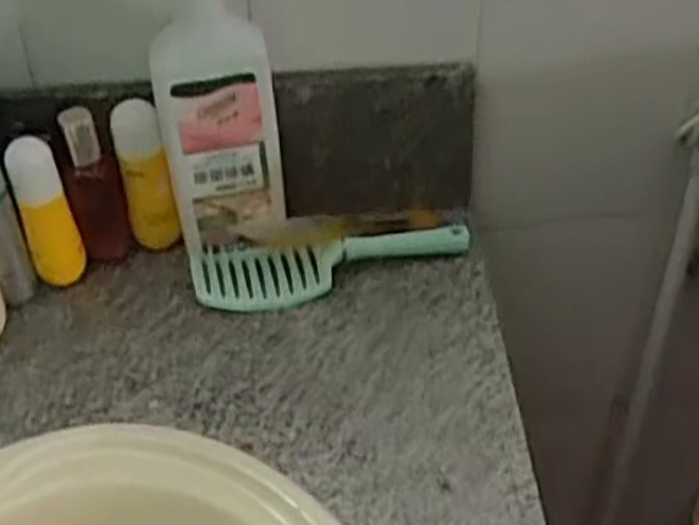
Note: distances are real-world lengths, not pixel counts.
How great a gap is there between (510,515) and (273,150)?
349 mm

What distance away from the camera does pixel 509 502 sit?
699 mm

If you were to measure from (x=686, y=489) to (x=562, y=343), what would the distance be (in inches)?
14.59

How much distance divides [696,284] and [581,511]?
44.6cm

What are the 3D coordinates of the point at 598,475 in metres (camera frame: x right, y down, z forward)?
(0.331, 0.283, 1.296)

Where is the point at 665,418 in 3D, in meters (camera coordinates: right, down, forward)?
(0.400, 0.199, 1.239)

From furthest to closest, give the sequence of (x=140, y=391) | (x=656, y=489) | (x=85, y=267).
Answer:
(x=656, y=489)
(x=85, y=267)
(x=140, y=391)

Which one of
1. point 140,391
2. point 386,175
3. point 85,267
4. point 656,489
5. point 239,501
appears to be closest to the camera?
point 239,501

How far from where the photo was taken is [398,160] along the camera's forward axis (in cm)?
97.3

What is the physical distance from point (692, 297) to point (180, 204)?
56.3 cm

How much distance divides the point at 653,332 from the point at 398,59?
44.3cm

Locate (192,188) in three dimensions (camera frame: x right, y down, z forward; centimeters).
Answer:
(-13.5, -6.4, 82.5)

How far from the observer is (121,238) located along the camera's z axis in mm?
869

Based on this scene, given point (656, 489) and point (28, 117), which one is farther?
point (656, 489)

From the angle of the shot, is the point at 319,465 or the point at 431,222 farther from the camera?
the point at 431,222

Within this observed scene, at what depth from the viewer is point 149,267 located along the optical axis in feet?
2.864

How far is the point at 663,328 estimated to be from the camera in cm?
111.0

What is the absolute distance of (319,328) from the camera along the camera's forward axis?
0.820m

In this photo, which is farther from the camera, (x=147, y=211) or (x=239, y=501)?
(x=147, y=211)

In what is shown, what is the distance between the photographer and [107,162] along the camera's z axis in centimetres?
82.2

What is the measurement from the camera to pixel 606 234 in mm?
1018

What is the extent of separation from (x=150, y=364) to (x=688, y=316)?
2.005 feet

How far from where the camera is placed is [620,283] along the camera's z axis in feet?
3.596
